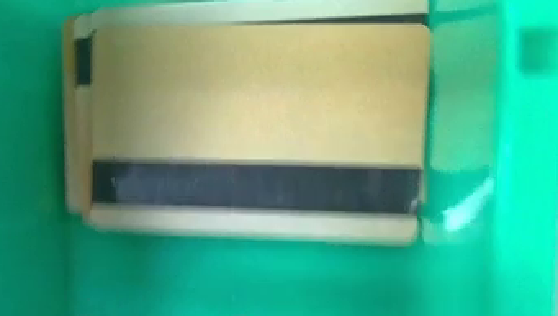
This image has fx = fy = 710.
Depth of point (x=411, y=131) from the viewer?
roughly 187 mm

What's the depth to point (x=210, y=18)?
roughly 188 mm

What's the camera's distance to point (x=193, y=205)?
roughly 189 mm

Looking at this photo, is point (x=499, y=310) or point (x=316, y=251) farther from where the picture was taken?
point (x=316, y=251)

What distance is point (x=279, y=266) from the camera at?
roughly 198 mm

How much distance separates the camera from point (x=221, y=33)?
roughly 188 mm

